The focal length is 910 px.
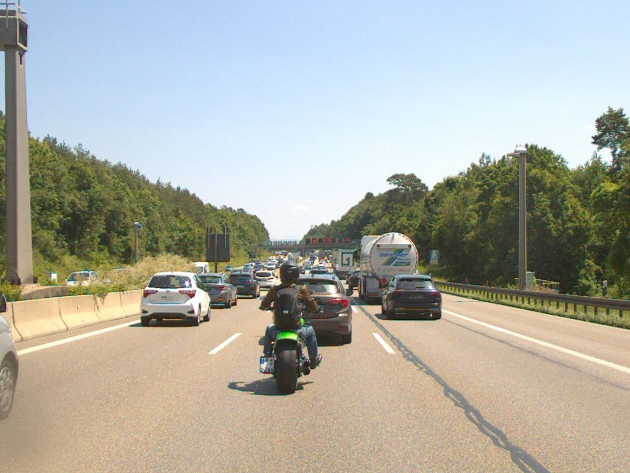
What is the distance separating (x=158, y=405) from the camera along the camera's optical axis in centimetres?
1050

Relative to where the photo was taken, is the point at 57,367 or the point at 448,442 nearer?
the point at 448,442

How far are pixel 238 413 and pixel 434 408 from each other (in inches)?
87.9

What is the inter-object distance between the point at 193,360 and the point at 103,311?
1256 centimetres

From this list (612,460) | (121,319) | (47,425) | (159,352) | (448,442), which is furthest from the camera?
(121,319)

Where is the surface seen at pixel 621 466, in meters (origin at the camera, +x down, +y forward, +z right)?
(1.78, 7.28, 2.48)

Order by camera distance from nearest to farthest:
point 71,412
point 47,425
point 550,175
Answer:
point 47,425 < point 71,412 < point 550,175

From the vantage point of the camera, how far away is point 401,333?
23369mm

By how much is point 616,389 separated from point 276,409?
4.92 metres

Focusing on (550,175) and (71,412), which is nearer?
(71,412)

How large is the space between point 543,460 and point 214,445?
2869 millimetres

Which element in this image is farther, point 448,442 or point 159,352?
point 159,352

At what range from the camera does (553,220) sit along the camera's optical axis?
76026 mm

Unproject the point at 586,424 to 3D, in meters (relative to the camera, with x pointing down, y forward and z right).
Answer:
(1.85, 9.31, 2.81)

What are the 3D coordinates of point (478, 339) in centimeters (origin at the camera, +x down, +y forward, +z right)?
(231, 2124, 383)

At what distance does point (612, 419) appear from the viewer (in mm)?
9705

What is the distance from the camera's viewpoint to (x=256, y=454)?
7.78 m

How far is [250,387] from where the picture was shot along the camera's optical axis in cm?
1222

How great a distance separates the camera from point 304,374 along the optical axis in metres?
11.8

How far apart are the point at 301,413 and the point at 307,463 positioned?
2546 millimetres

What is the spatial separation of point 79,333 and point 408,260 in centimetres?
2341

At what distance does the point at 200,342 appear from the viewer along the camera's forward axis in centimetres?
2014

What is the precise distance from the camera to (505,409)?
33.6 feet
